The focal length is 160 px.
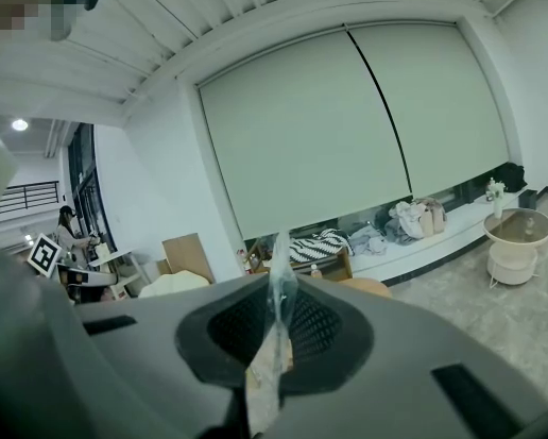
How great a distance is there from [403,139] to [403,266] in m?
1.17

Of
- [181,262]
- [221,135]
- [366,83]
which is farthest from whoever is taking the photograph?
[181,262]

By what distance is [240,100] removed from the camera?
1.33 m

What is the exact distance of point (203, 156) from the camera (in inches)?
55.56

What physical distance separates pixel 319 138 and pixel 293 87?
0.56m

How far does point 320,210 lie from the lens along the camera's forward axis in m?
1.46

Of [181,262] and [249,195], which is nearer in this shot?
[249,195]

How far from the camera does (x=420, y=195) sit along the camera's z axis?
118.2 centimetres

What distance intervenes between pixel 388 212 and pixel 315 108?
4.257 feet

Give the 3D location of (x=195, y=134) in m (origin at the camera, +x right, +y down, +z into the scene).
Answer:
(-0.777, -0.807, 1.353)

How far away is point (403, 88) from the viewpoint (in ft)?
3.04

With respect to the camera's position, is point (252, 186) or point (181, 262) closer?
point (252, 186)

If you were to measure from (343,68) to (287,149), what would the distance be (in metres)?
0.97

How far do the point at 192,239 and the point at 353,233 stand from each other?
170.0cm

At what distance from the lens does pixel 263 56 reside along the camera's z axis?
3.720ft

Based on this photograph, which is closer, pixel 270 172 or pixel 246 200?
pixel 270 172

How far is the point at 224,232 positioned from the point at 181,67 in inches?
71.24

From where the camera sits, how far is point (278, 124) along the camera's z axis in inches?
51.99

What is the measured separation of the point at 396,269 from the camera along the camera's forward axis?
1.25 metres

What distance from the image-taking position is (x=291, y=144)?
4.413 ft

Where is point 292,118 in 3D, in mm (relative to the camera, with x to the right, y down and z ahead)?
(163, -912, 1273)

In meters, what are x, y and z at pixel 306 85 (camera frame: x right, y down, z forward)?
(0.289, -1.217, 1.148)

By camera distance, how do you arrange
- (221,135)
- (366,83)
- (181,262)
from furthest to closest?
(181,262), (221,135), (366,83)
